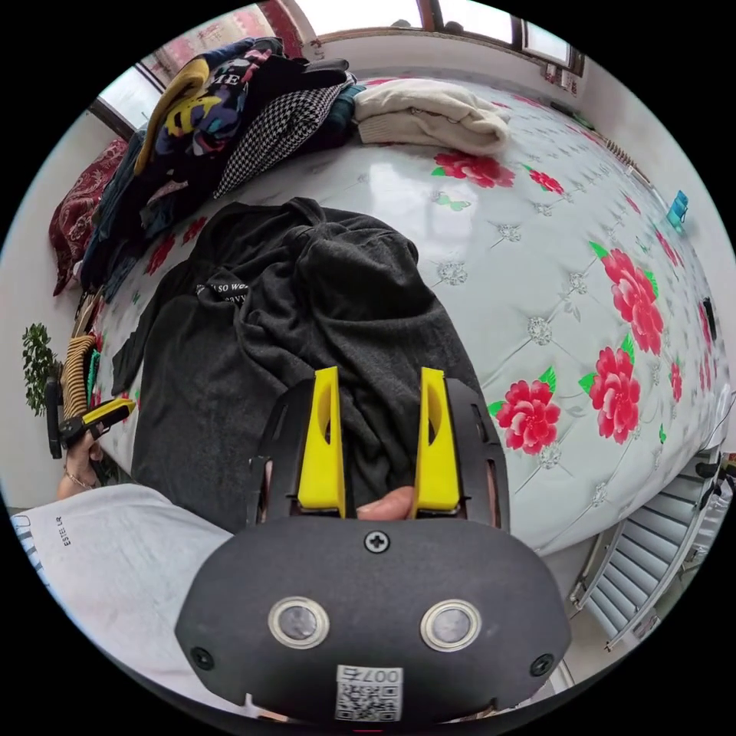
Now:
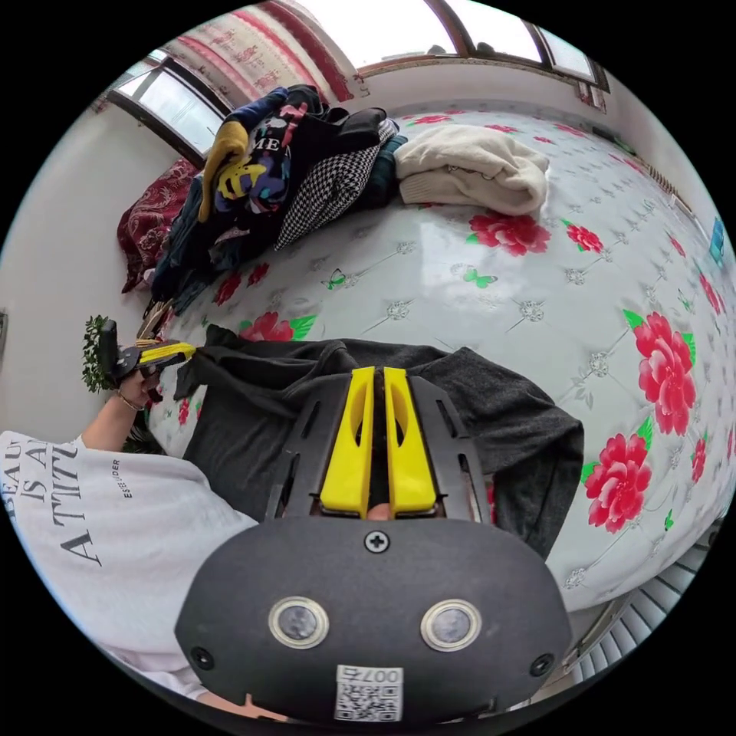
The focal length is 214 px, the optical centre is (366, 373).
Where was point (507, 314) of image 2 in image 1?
[485, 234]
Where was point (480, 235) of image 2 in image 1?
[446, 169]
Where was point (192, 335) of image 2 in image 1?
[124, 317]
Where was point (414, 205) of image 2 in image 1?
[373, 144]
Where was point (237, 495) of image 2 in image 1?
[199, 489]
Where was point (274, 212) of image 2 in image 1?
[219, 153]
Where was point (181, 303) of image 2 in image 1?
[111, 288]
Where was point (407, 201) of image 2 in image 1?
[366, 140]
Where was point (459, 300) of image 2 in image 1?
[435, 221]
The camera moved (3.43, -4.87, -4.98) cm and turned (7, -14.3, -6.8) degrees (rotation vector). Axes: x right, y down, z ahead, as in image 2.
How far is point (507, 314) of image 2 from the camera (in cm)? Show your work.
Same point in image 1: (485, 234)
Lens distortion: too large to triangulate
Depth ≈ 22.5 cm
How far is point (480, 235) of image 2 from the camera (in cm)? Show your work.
Same point in image 1: (446, 169)
Lens distortion: too large to triangulate
Depth ≈ 26.8 cm
